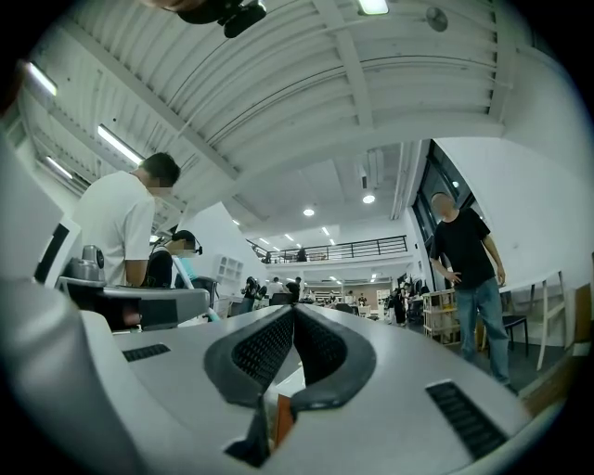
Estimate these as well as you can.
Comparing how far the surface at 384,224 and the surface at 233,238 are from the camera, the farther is the surface at 384,224.
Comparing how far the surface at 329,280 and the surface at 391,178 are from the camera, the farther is the surface at 329,280.
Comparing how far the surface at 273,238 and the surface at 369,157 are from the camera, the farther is the surface at 273,238.
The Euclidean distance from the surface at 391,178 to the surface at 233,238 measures 6.20 m.
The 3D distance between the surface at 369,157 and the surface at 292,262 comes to 5.80 m.
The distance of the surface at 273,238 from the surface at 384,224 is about 5.95 m.
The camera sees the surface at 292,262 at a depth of 7.27 m.
